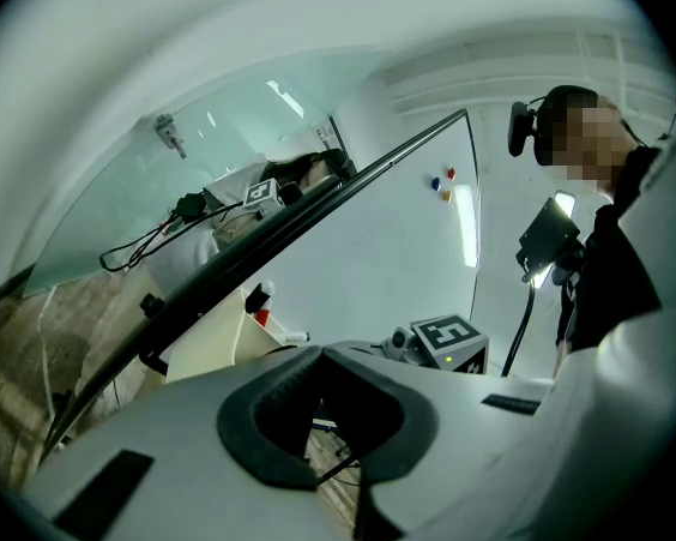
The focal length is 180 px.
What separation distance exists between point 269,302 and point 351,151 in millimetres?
1963

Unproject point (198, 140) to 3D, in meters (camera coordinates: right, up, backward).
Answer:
(-0.641, 0.596, -0.576)

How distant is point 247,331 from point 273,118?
4.517 ft

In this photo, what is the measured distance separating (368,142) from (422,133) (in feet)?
5.977

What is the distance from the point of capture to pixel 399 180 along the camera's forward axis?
0.917 feet

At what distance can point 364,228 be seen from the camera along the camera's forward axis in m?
0.264

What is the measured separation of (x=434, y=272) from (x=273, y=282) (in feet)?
1.346

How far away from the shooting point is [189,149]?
571 millimetres

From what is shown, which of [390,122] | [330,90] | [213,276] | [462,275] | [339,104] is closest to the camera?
[213,276]

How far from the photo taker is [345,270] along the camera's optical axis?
0.873ft

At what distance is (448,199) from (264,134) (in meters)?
1.277

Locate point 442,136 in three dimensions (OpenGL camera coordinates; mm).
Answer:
(249, 303, -327)

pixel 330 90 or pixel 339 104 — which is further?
pixel 339 104

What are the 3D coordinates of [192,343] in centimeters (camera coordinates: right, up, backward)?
(-14.1, -7.5, -14.2)

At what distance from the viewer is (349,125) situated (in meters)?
1.526

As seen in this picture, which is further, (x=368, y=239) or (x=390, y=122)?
(x=390, y=122)

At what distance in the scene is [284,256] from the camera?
0.207 meters

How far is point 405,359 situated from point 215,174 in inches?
52.08

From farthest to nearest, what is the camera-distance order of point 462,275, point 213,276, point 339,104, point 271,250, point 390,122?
1. point 390,122
2. point 339,104
3. point 462,275
4. point 271,250
5. point 213,276

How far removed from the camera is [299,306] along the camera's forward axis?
239 millimetres

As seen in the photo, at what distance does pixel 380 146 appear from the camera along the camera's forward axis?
1.816 metres

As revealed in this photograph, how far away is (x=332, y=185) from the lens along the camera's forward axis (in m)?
0.200

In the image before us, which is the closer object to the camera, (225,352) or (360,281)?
(225,352)
